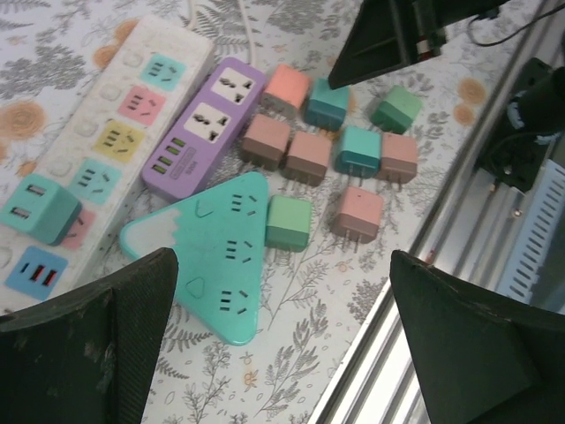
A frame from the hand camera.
The arm's lateral step to align the jaws with the white power strip is 160 mm left.
The lateral correction needed for the plug at 41,209 is to the left.
The remaining forward travel before the fingers are even with the white power strip is 148 mm.
Depth-wise, along the approach, the plug at 41,209 lies in front of the fingers by 69 mm.
Measured from the fingertips, the blue outlet at 36,274 is 223 mm away.
